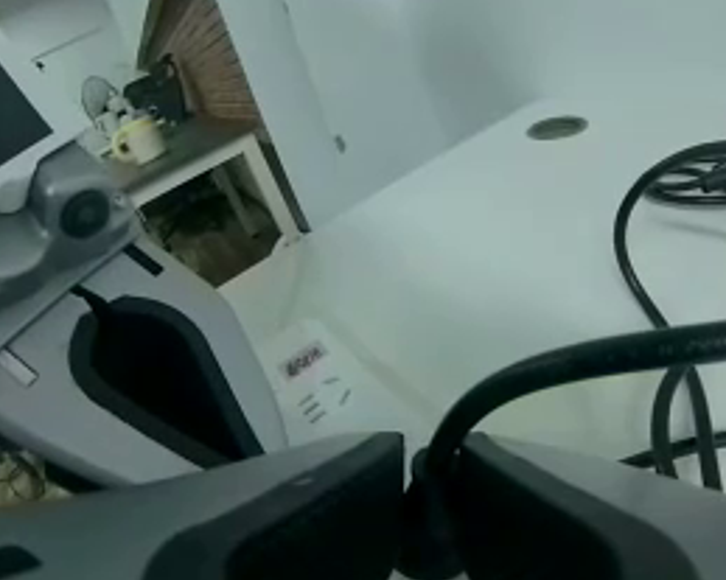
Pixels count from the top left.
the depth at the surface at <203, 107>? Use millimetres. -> 2784 mm.
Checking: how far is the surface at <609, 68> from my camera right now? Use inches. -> 15 in.
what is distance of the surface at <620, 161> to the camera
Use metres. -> 0.30 m.
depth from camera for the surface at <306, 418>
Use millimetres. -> 189 mm.
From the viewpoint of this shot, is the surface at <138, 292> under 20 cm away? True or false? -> True.
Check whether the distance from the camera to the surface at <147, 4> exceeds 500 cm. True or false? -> False.
